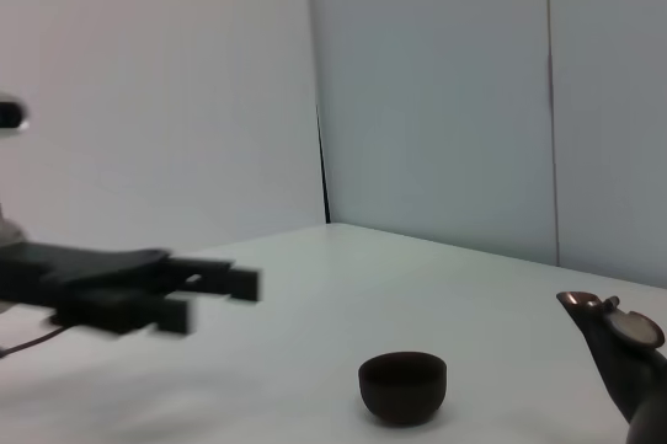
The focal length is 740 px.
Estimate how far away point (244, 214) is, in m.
0.96
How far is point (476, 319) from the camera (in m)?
0.60
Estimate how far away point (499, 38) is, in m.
0.73
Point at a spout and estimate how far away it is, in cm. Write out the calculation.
Position in the image: (623, 340)
Edges: (593, 357), (654, 325)
Apparent size = √((654 - 593)² + (357 - 325)²) = 69 px
Physical size ≈ 2.9 cm
Distance = focal length · physical size / apparent size = 740 · 2.9 / 69 = 31.1 cm
